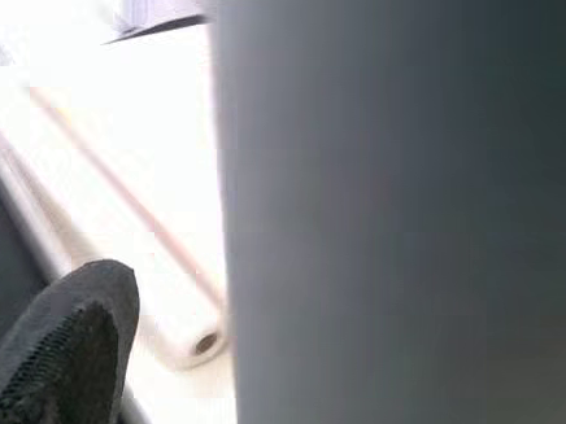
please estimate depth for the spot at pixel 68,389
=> 0.067 metres.
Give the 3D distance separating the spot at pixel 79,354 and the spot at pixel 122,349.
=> 0.013 metres.
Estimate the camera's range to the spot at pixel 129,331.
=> 0.087 metres.
